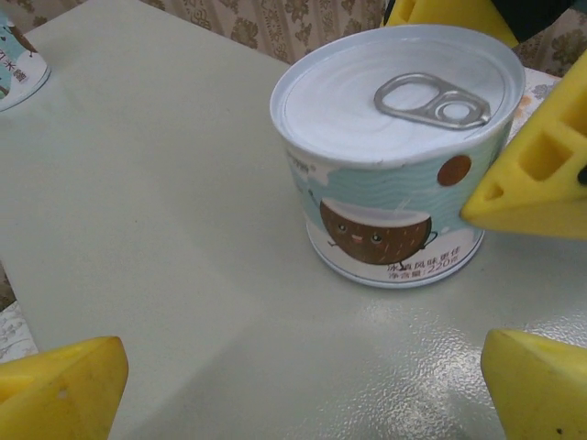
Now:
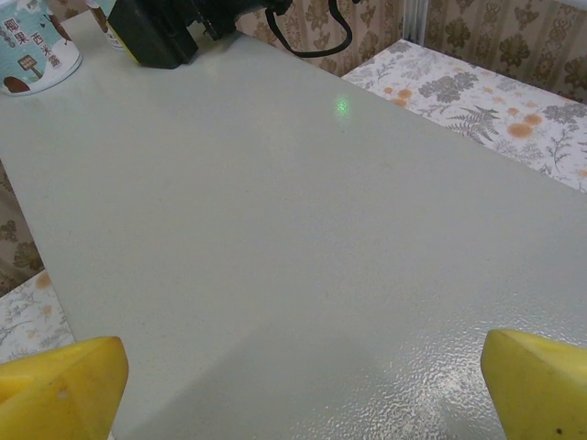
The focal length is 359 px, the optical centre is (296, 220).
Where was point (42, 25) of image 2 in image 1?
[3, 38]
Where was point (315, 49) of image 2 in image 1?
[297, 41]
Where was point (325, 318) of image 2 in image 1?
[312, 342]
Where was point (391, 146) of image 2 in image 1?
hidden
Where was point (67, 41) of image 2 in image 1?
[32, 53]
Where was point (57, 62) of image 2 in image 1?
[23, 77]
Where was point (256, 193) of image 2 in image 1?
[235, 208]
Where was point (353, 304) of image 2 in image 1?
[342, 325]
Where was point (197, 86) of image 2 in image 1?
[171, 94]
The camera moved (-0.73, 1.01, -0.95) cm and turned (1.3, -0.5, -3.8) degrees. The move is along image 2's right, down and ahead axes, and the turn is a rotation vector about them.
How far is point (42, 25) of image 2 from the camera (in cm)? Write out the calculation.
In image 1: (3, 38)
Lens distortion: small
Corrected for the turn = (3, 38) rotated by (-1.3, 0.5, 3.8) degrees = (24, 31)
Shift in x = 24 - 42 = -18 px
Pixels from centre = 24 - 296 = -272 px
Depth = (focal length * move right - pixels from centre * move ahead) / shift = (359 * (-0.73) - (-272) * (-0.95)) / (-18) = (-262.07 - 258.4) / (-18) = -520.47 / (-18) = 28.9 cm
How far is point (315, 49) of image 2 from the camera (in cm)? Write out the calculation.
In image 1: (297, 41)
Lens distortion: small
Corrected for the turn = (297, 41) rotated by (-1.3, 0.5, 3.8) degrees = (312, 52)
Shift in x = 312 - 315 = -3 px, too small to triangulate
Depth ≈ 77.7 cm
